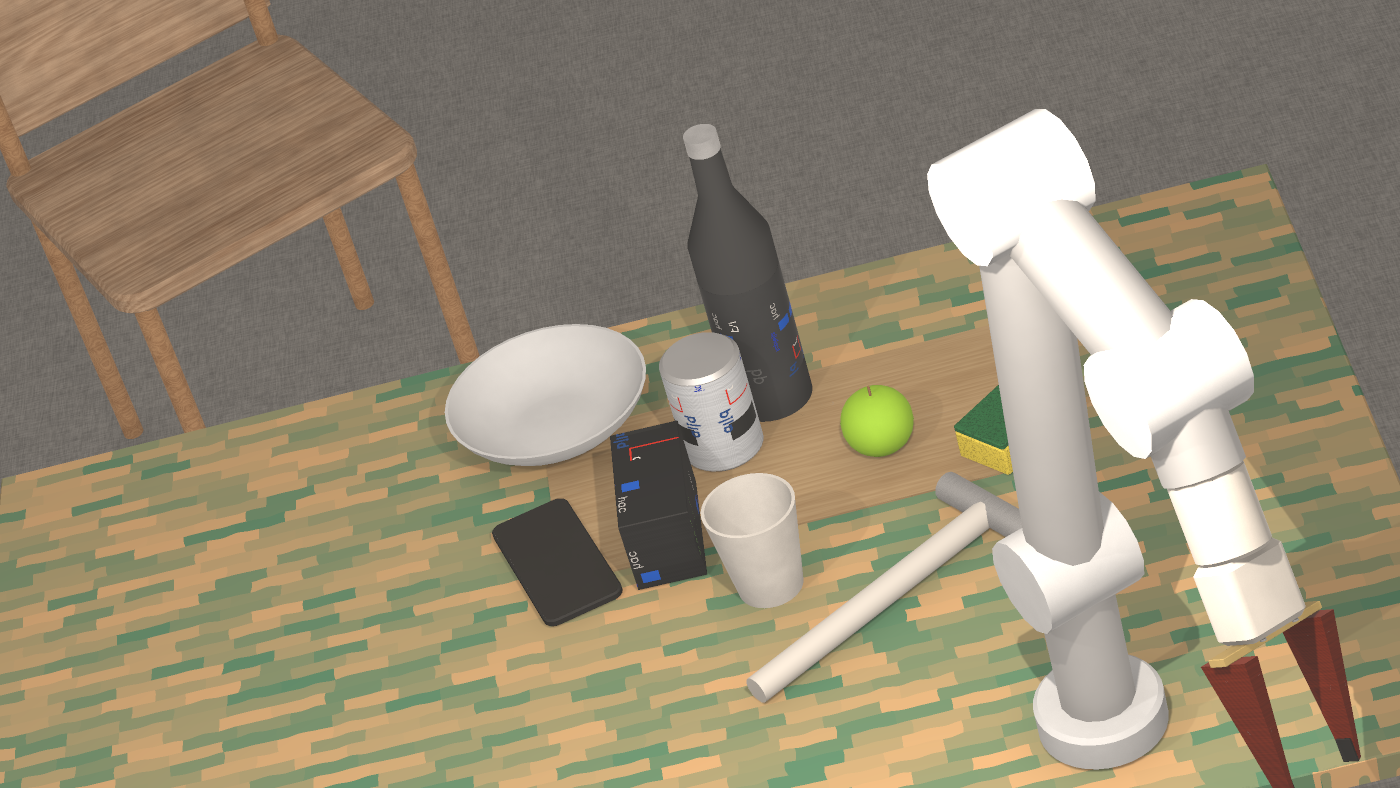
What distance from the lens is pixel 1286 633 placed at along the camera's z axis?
246.4cm

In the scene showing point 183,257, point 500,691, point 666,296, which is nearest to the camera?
point 500,691

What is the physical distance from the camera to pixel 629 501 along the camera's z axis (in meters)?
3.027

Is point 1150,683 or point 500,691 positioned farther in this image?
point 500,691

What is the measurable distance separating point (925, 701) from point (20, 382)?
97.06 inches

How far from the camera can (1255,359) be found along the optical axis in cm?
310.3

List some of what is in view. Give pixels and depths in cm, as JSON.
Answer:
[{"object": "bottle", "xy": [744, 282], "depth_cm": 309.1}, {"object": "box", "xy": [657, 505], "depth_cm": 301.4}]

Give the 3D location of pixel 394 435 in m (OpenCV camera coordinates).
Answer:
(-0.292, 0.040, 3.306)

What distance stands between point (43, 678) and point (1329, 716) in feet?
4.094

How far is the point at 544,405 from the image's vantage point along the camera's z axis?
3.279m

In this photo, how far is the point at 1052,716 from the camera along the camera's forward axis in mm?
2765

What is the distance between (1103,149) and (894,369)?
1.717m

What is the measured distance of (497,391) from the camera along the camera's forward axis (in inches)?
129.60

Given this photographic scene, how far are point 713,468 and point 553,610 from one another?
21.3cm

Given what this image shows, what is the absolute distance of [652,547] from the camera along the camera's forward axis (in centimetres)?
301.9

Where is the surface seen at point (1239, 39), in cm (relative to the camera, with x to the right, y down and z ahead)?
(77.6, -51.0, 498.0)

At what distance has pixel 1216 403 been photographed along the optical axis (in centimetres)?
238.5

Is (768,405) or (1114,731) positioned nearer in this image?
(1114,731)
